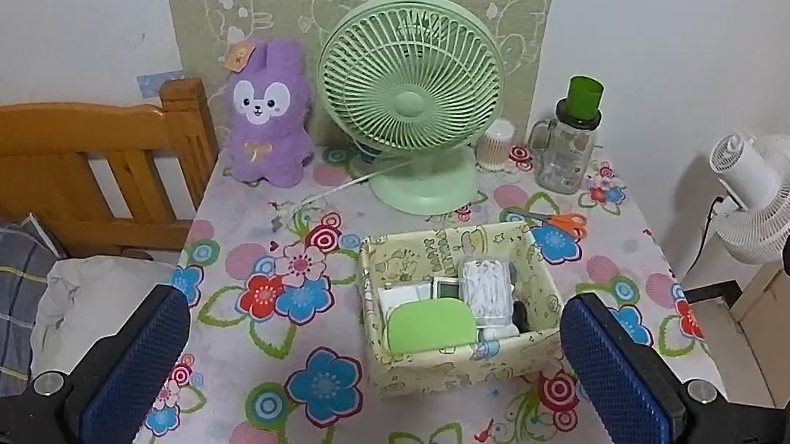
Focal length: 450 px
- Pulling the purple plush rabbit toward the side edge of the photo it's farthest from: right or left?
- Right.
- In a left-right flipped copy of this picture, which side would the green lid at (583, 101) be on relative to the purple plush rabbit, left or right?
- Left.
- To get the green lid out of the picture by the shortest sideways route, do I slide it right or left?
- Right.
